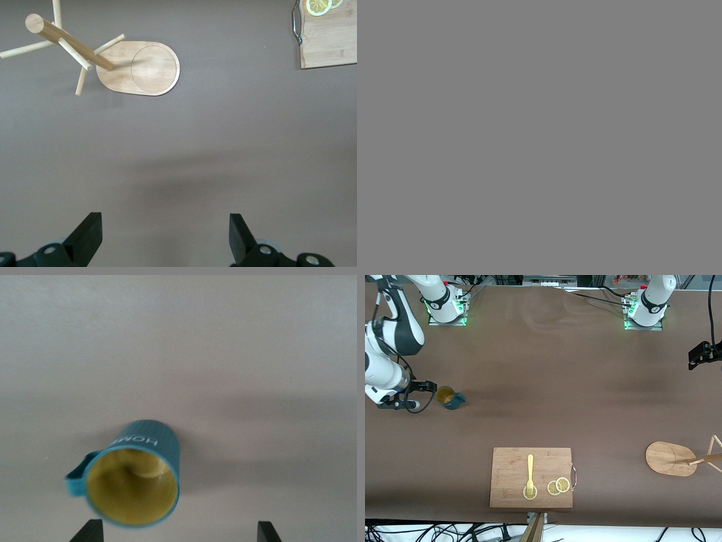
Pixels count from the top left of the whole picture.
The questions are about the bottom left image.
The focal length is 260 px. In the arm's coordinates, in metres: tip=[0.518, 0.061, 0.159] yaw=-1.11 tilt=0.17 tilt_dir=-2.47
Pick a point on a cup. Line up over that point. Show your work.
Cup: pixel (134, 482)
Where the gripper would land: (185, 445)
Gap right in the image ≈ -0.058 m
Gap up in the image ≈ -0.037 m
Image right, in the arm's axes = (cos(yaw), sin(yaw)) = (cos(-1.11), sin(-1.11)) = (0.445, -0.896)
Image up, in the arm's axes = (-sin(yaw), cos(yaw)) = (0.896, 0.445)
Move = gap right * image right + gap up * image up = -0.058 * (0.445, -0.896) + (-0.037) * (0.896, 0.445) = (-0.059, 0.036) m
Goal = tip + move = (0.518, 0.061) + (-0.059, 0.036) = (0.459, 0.097) m
Length of the move = sqrt((-0.059)^2 + 0.036^2) = 0.069 m
Lined up already (within 0.02 m)? 0.069 >= 0.02, so no
